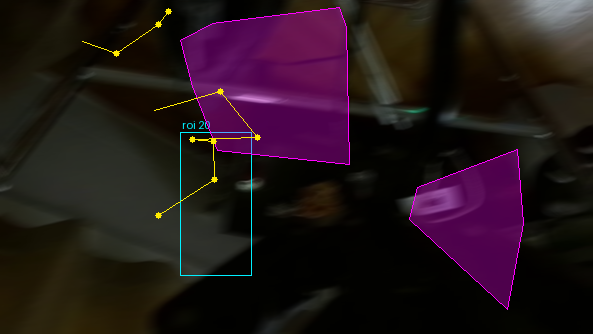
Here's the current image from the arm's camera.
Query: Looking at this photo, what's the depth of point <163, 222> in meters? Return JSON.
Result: {"value_m": 1.43}
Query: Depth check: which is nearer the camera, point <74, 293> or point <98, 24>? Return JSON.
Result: {"value": "point <74, 293>"}
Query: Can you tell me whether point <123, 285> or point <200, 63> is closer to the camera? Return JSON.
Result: {"value": "point <200, 63>"}
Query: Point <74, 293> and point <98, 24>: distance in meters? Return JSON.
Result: {"value_m": 0.92}
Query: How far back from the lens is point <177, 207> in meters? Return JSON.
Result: {"value_m": 1.52}
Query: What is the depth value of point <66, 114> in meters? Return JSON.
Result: {"value_m": 1.42}
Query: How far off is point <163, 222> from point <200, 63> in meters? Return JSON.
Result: {"value_m": 0.98}
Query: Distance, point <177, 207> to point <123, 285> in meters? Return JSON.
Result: {"value_m": 0.46}
